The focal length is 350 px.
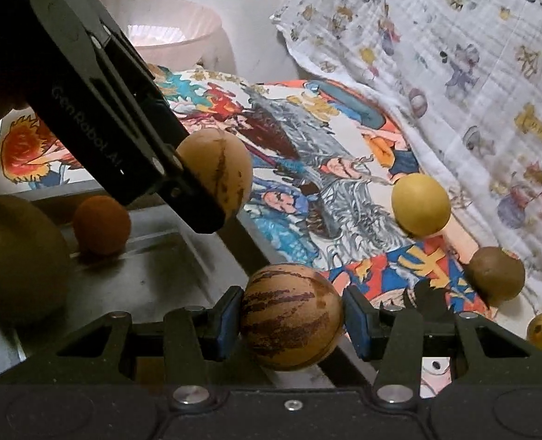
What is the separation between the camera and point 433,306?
0.836 feet

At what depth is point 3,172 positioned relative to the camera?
0.626 feet

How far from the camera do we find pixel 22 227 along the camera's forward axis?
0.122 m

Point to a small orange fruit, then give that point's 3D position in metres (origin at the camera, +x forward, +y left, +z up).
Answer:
(101, 225), at (0.169, 0.090, -0.003)

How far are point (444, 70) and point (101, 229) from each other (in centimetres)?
40.8

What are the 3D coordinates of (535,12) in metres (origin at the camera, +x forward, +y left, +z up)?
(0.245, -0.285, 0.227)

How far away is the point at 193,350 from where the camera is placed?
0.233 feet

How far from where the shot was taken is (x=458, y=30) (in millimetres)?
335

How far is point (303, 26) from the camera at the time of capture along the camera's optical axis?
0.570m

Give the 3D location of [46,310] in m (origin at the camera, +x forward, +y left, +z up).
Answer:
(0.128, 0.101, -0.041)

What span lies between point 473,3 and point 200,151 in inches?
15.28

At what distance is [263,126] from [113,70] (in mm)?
223

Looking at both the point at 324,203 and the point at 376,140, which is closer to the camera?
the point at 324,203

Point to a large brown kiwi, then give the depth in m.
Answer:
[11,257], 0.113 m

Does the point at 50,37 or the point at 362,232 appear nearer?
the point at 50,37

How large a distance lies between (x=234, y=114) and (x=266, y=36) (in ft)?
1.667

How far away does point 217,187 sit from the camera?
170 mm

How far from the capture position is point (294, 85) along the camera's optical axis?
0.436m

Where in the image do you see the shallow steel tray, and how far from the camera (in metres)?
[177,262], 0.202 metres
